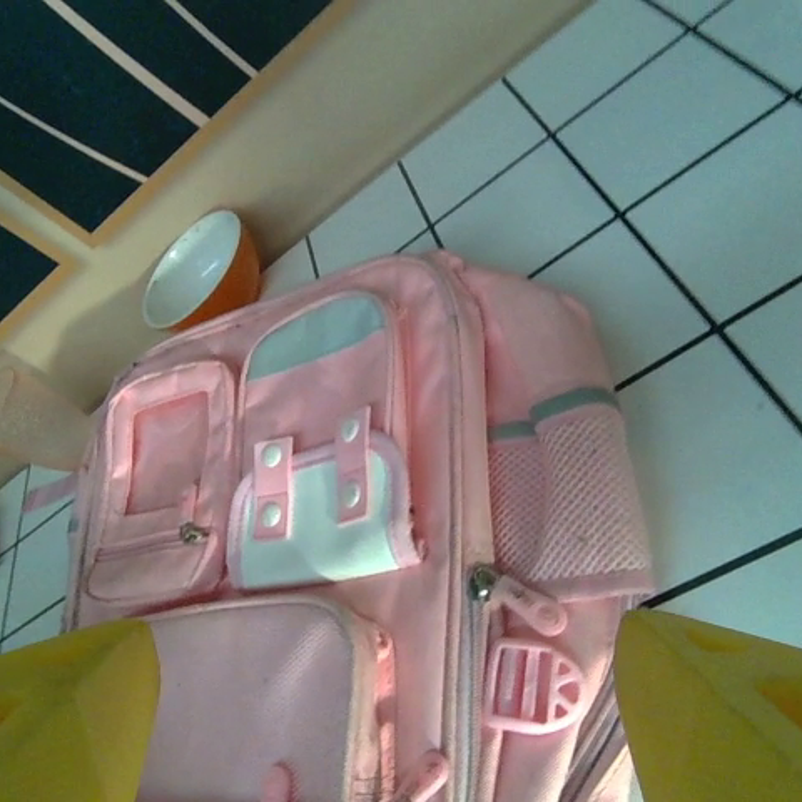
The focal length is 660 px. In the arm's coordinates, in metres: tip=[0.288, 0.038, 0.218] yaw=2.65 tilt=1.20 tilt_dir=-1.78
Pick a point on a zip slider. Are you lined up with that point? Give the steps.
Zip slider: pixel (492, 588)
Going straight down, the gripper lands at: (735, 793)
Gap right in the image ≈ -0.060 m
Gap up in the image ≈ 0.076 m
Image right, in the arm's axes = (cos(yaw), sin(yaw)) = (cos(2.65), sin(2.65)) = (-0.882, 0.472)
Image up, in the arm's axes = (-sin(yaw), cos(yaw)) = (-0.472, -0.882)
Move = gap right × image right + gap up × image up = -0.060 × (-0.882, 0.472) + 0.076 × (-0.472, -0.882) = (0.017, -0.095) m
New position = tip + move = (0.288, 0.038) + (0.017, -0.095) = (0.305, -0.057) m
Length of the move = √(0.017² + (-0.095)²) = 0.097 m
Lined up (within 0.02 m)? 0.097 ≥ 0.02, so no
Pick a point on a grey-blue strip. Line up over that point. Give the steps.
Grey-blue strip: pixel (351, 318)
Going straight down, the gripper lands at: (735, 793)
Gap right in the image ≈ -0.110 m
Gap up in the image ≈ 0.235 m
Image right, in the arm's axes = (cos(yaw), sin(yaw)) = (cos(2.65), sin(2.65)) = (-0.882, 0.472)
Image up, in the arm's axes = (-sin(yaw), cos(yaw)) = (-0.472, -0.882)
Move = gap right × image right + gap up × image up = -0.110 × (-0.882, 0.472) + 0.235 × (-0.472, -0.882) = (-0.014, -0.259) m
New position = tip + move = (0.288, 0.038) + (-0.014, -0.259) = (0.274, -0.221) m
Length of the move = √((-0.014)² + (-0.259)²) = 0.259 m
Already lined up (within 0.02 m)? 0.259 ≥ 0.02, so no
